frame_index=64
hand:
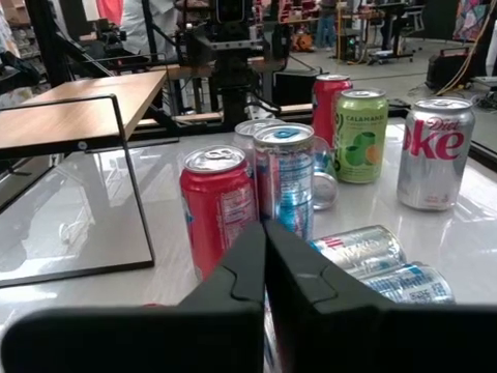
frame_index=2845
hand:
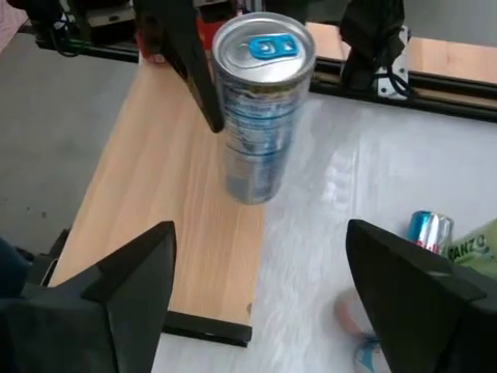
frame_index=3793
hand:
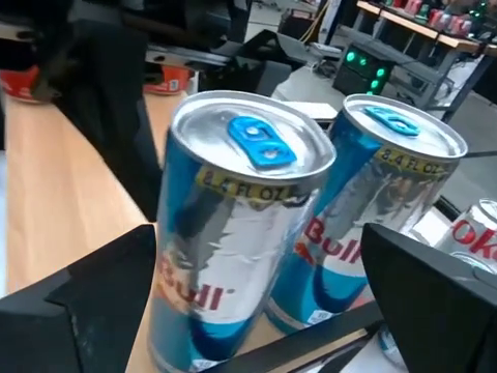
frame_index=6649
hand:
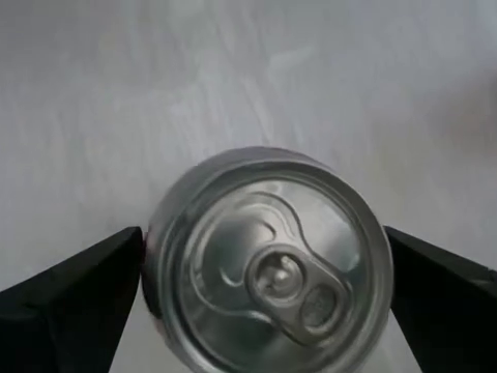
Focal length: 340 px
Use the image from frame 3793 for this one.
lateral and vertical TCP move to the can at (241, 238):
Left: 0.7cm; up: 0.4cm.
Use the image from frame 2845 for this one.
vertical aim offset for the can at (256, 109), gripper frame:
Up: 3.2cm.
